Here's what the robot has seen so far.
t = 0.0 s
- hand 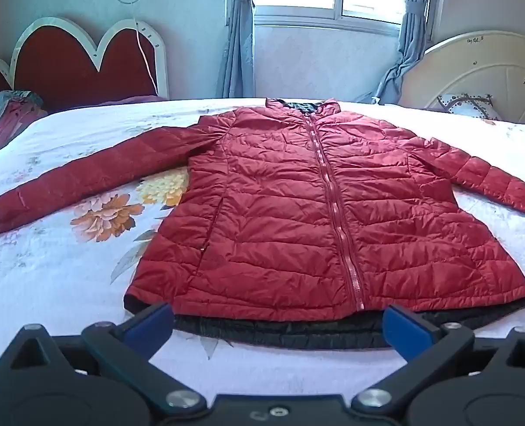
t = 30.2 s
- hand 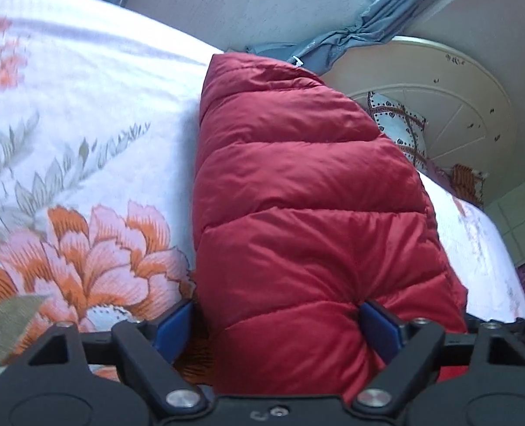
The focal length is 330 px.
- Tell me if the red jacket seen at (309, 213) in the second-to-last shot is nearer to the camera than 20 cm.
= no
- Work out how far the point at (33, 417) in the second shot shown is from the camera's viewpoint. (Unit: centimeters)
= 4.3
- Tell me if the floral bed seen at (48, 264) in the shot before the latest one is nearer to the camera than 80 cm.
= yes
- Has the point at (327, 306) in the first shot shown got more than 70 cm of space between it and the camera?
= no
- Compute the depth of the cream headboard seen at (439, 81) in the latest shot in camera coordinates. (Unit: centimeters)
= 122.9
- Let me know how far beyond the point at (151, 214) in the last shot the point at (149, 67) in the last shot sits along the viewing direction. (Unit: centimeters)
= 6.6
